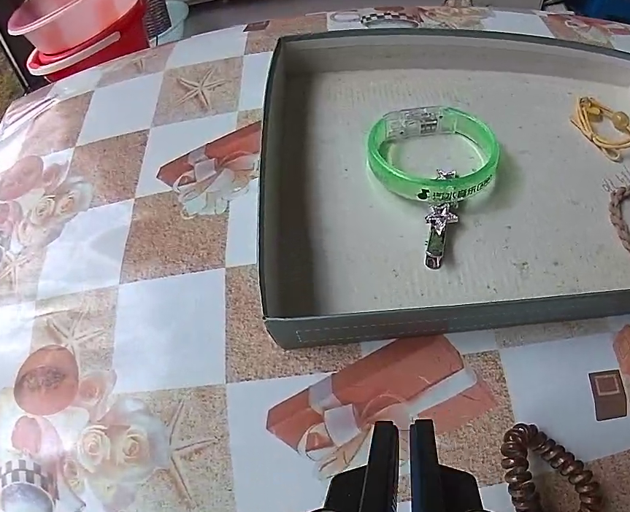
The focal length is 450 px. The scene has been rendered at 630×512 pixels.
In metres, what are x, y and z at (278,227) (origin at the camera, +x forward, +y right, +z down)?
(0.239, -0.020, -0.015)

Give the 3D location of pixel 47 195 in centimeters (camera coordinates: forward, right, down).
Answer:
(29.2, -20.1, -5.0)

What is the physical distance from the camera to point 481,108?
28.3 centimetres

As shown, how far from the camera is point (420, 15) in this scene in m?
0.351

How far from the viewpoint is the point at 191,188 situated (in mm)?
276

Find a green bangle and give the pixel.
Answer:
(435, 155)

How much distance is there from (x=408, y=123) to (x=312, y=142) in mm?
60

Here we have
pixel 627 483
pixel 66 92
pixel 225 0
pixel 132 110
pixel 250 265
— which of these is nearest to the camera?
pixel 627 483

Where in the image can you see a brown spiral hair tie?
[551,489]

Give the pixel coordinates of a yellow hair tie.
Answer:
[607,126]

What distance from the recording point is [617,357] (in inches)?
7.53

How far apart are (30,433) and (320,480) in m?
0.169

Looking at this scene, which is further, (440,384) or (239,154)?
(239,154)

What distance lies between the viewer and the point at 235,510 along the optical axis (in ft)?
0.584

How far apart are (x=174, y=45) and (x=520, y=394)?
0.381m

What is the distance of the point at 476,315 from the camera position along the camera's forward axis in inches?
7.33

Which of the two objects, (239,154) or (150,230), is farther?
(239,154)

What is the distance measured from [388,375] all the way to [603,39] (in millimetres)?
385

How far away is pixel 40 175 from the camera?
30.4 cm

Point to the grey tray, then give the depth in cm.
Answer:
(474,322), 19.5 cm

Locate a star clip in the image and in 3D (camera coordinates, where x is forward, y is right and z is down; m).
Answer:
(439,238), at (0.225, 0.063, -0.009)

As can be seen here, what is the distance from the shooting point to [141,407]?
0.681 ft
